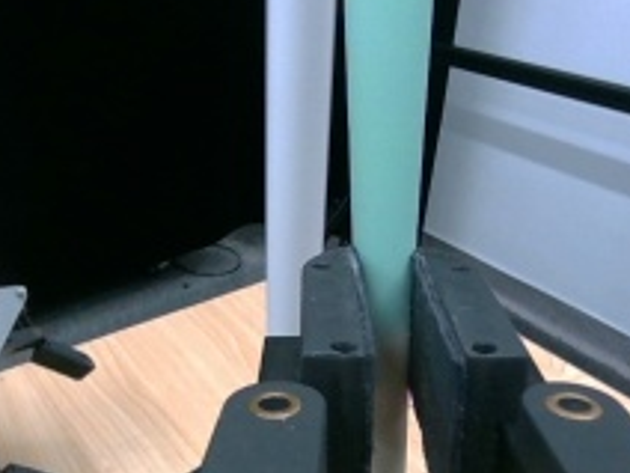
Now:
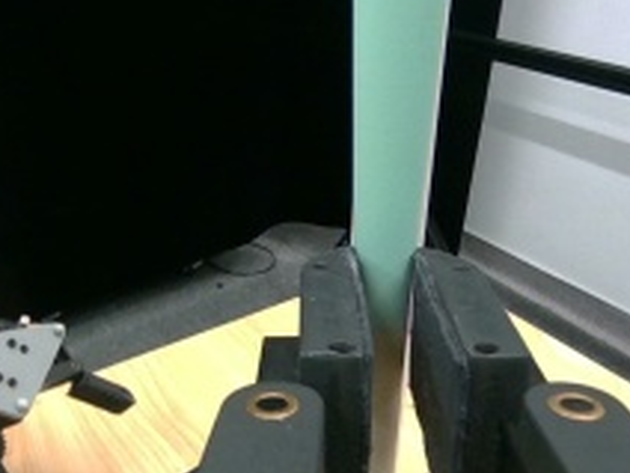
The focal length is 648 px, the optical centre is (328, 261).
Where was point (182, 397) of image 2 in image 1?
[141, 373]
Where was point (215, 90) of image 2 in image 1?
[181, 92]
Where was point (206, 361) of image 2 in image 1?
[165, 343]
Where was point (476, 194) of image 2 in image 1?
[435, 196]
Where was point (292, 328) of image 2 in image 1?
[249, 311]
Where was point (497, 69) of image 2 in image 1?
[454, 75]
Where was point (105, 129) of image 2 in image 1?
[71, 128]
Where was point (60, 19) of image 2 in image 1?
[26, 19]
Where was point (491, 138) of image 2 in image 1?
[449, 141]
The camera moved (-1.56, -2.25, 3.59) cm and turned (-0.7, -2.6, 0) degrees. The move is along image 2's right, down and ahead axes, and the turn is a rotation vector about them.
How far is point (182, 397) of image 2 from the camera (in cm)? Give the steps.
In image 1: (141, 373)
Lens distortion: small
With the camera's turn undone = (141, 373) rotated by (0.7, 2.6, 0) degrees = (173, 364)
Shift in y = 364 − 397 = -33 px
Pixels from centre = 364 − 261 = 103 px
Depth = (focal length × move down − pixels from centre × move ahead) / shift = (648 × (-2.25) − 103 × 3.59) / (-33) = (-1458 − 369.77) / (-33) = -1827.77 / (-33) = 55.4 cm
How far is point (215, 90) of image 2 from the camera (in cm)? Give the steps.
In image 1: (181, 92)
Lens distortion: small
With the camera's turn undone = (181, 92) rotated by (0.7, 2.6, 0) degrees = (211, 85)
Shift in y = 85 − 90 = -5 px, too small to triangulate
Estimated depth ≈ 146.7 cm
